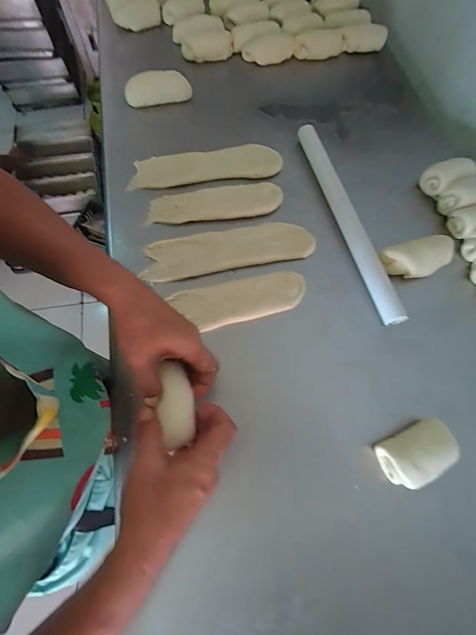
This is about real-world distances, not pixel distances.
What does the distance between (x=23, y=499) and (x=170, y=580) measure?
0.234m

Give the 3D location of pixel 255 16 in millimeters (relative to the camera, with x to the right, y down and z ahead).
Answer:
(43, -738, 718)

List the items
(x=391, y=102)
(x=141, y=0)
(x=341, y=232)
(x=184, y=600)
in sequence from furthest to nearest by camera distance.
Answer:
(x=141, y=0) → (x=391, y=102) → (x=341, y=232) → (x=184, y=600)

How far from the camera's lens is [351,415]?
433mm

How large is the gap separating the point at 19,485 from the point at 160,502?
0.103 metres

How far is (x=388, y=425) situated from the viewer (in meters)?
0.418

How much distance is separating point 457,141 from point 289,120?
1.095 ft

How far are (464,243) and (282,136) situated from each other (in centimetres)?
39.7

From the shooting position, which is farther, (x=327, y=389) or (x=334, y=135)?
(x=334, y=135)

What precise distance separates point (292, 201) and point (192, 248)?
0.729 feet

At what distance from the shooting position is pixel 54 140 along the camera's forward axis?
174.6 centimetres

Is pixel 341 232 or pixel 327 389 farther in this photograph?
pixel 341 232

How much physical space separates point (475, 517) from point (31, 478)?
1.638 feet

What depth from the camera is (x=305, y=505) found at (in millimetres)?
391

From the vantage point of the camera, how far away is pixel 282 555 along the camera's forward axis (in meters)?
0.356

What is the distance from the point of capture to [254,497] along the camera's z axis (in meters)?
0.397

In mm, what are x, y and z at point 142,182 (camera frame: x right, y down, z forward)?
(-173, -243, 530)

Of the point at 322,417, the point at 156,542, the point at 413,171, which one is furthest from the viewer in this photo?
the point at 413,171

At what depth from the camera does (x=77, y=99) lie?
72.44 inches

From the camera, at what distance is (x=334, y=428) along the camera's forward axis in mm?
431

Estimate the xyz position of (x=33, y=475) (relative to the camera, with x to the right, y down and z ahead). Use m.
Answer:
(-0.156, 0.120, 0.223)

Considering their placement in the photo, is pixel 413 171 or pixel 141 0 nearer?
pixel 413 171

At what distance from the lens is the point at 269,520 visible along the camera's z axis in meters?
0.382
